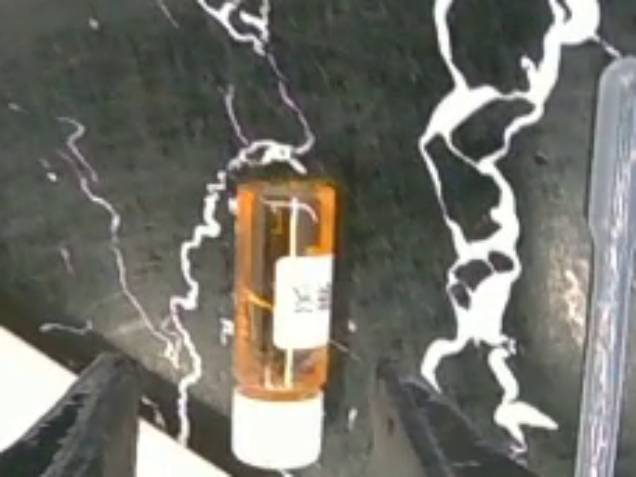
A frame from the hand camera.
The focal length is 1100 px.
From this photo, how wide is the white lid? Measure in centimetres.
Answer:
1.9 centimeters
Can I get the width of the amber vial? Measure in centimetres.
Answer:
2.1 centimeters
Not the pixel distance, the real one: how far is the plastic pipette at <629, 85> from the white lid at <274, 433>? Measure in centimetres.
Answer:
10.8 centimeters
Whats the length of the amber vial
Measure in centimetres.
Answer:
6.5 centimeters
